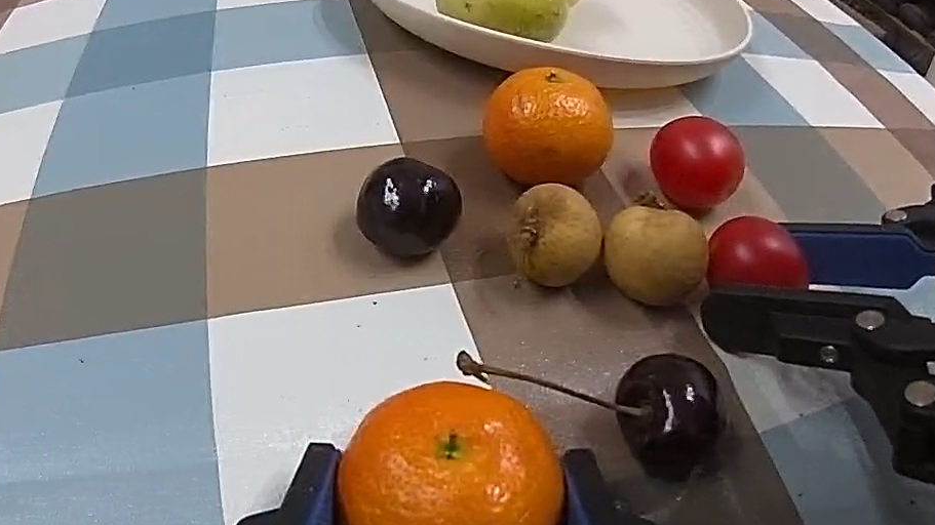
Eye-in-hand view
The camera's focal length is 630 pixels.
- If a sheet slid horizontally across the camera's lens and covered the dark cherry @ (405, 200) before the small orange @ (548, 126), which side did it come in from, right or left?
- left
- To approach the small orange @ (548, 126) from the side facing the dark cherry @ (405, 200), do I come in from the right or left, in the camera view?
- left
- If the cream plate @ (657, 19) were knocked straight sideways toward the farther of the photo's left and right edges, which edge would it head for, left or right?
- left
